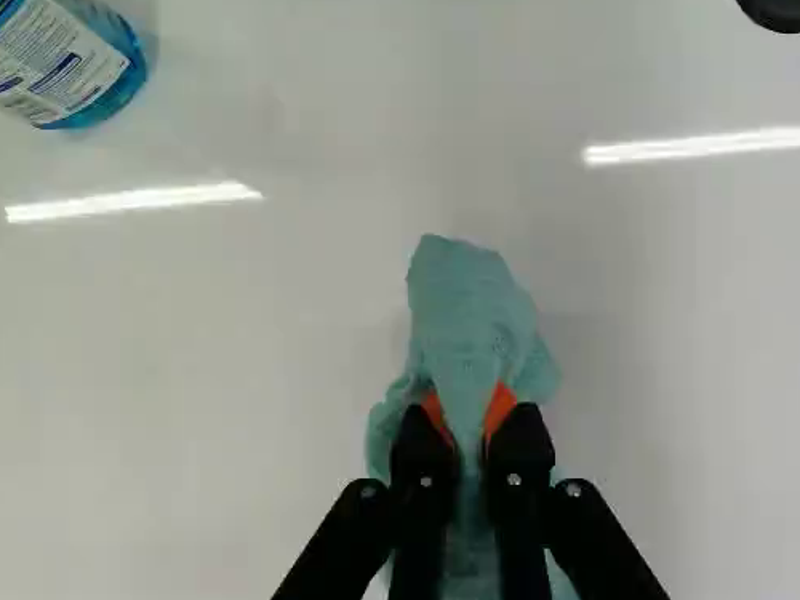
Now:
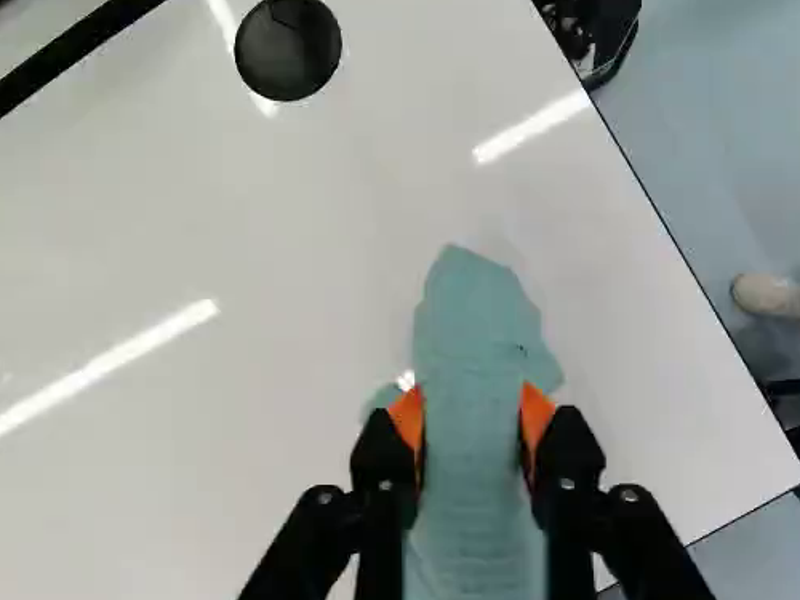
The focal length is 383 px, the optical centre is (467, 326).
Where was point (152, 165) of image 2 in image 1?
[604, 27]
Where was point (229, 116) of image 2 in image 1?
[704, 15]
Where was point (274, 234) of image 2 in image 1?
[702, 151]
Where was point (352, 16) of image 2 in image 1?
out of view
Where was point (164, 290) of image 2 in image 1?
[563, 157]
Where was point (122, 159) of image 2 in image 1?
[573, 6]
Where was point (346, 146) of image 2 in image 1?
out of view
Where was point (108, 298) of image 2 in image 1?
[500, 140]
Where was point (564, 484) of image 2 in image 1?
on the gripper
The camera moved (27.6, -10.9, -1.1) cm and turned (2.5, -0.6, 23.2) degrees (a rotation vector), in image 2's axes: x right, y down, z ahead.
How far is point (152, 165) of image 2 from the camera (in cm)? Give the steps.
Same point in image 1: (604, 27)
Lens distortion: small
With the camera's turn undone = (604, 27) rotated by (-2.5, 0.6, -23.2) degrees = (482, 23)
Disparity in x = 482 - 152 = 330 px
Pixels from centre = 482 - 467 = 15 px
Depth = (focal length * move right - pixels from centre * move ahead) / disparity = (383 * 27.6 - 15 * (-1.1)) / 330 = (10570.8 - (-16.5)) / 330 = 10587.3 / 330 = 32.1 cm
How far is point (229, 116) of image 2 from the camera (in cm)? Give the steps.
Same point in image 1: (704, 15)
Lens distortion: small
With the camera's turn undone = (704, 15) rotated by (-2.5, 0.6, -23.2) degrees = (566, -25)
Disparity in x = 566 - 229 = 337 px
Pixels from centre = 566 - 467 = 99 px
Depth = (focal length * move right - pixels from centre * move ahead) / disparity = (383 * 27.6 - 99 * (-1.1)) / 337 = (10570.8 - (-108.9)) / 337 = 10679.7 / 337 = 31.7 cm
